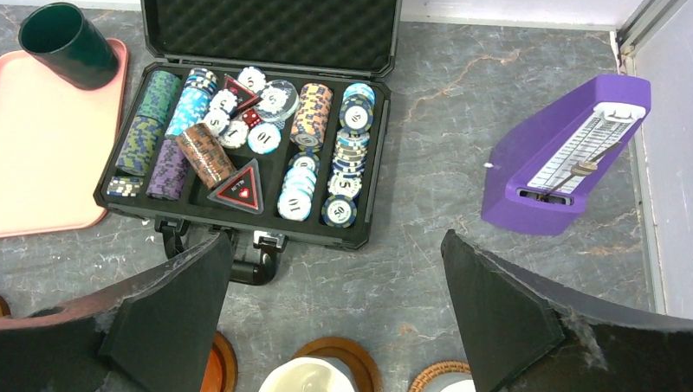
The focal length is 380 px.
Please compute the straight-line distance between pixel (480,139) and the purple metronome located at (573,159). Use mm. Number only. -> 162
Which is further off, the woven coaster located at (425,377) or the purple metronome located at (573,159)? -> woven coaster
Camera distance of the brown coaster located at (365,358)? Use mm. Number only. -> 398
